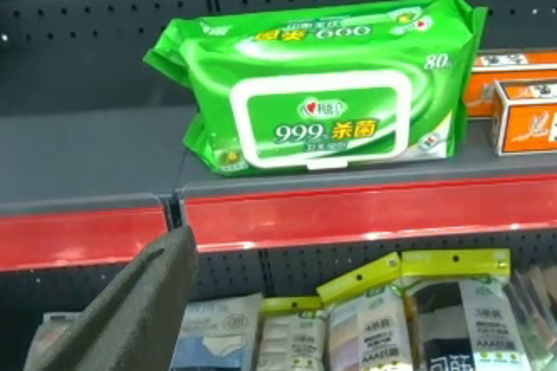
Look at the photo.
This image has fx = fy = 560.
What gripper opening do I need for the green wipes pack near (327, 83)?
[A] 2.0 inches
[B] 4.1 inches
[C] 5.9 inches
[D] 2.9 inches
B
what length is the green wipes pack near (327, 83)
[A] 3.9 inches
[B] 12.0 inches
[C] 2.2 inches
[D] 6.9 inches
D
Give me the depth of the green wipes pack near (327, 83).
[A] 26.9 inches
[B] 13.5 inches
B
